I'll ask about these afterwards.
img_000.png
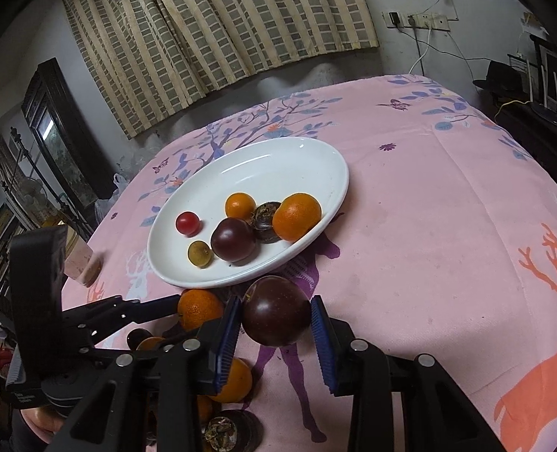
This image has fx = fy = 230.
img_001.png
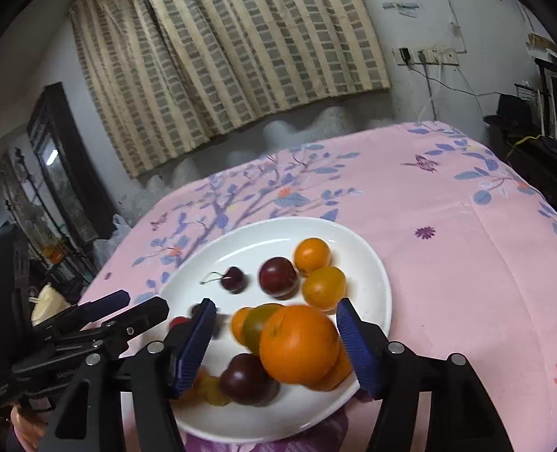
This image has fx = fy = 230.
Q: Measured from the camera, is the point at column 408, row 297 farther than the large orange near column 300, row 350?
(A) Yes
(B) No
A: (A)
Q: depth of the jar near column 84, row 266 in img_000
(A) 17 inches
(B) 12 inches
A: (B)
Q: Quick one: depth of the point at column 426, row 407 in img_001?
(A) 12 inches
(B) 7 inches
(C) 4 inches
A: (C)
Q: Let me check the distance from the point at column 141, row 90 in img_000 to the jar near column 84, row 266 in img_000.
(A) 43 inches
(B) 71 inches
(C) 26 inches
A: (A)
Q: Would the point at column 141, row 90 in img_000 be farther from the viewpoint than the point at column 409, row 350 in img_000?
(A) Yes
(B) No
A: (A)
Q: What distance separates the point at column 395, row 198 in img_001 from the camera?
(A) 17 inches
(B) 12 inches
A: (B)
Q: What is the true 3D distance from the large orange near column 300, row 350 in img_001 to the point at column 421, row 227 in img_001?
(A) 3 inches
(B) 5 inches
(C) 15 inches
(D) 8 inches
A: (D)
